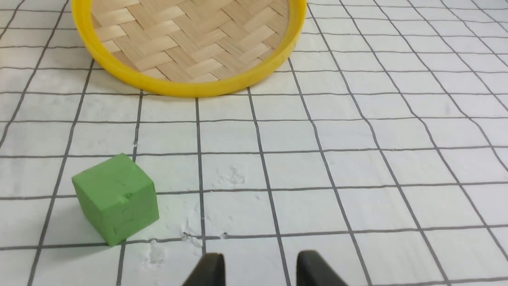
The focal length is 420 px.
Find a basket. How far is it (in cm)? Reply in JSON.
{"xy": [184, 47], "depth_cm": 39.4}
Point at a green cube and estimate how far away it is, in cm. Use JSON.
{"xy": [114, 186], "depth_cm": 23.4}
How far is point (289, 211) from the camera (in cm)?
27.5
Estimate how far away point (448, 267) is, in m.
0.25
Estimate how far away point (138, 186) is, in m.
0.24
